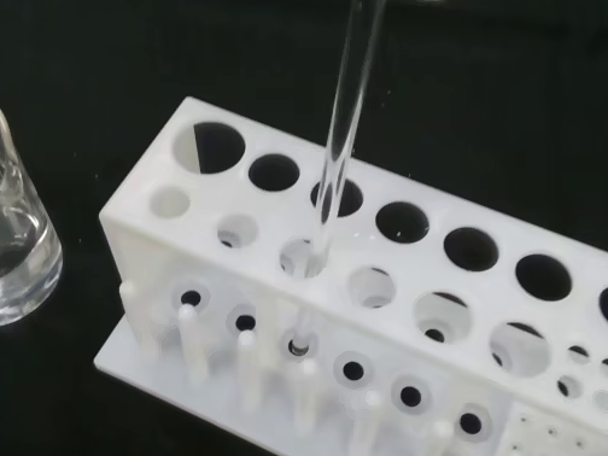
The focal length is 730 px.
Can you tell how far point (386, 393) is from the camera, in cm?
34.8 centimeters
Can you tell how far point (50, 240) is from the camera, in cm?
35.7 centimeters
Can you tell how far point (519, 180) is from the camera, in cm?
42.1 centimeters
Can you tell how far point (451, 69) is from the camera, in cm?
46.7 centimeters
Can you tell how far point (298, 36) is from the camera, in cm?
47.8 centimeters
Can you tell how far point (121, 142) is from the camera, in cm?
42.7 centimeters
